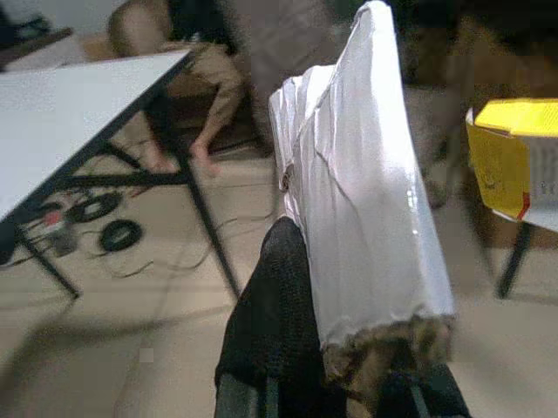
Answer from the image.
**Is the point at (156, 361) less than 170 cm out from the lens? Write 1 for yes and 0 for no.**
1

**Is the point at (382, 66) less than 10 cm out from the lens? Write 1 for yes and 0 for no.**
1

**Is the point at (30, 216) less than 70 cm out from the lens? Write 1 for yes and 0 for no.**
1

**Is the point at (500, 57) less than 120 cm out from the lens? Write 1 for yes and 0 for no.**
1

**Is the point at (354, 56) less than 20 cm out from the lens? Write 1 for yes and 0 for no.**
1

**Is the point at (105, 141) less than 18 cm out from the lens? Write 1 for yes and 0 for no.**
0

